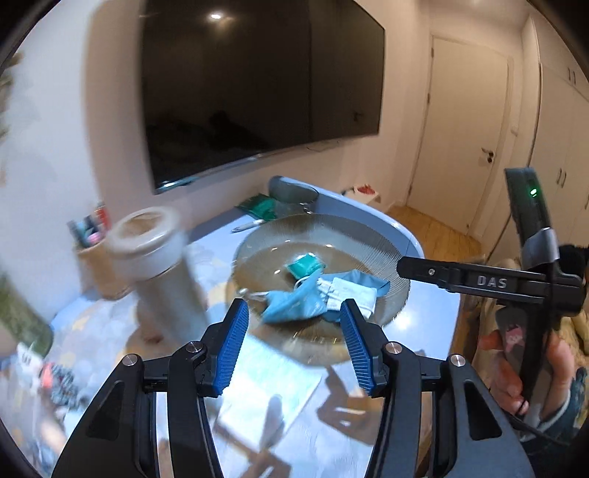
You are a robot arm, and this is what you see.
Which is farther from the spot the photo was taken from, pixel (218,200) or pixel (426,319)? pixel (218,200)
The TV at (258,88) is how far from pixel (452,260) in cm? 201.4cm
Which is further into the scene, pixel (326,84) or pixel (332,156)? pixel (332,156)
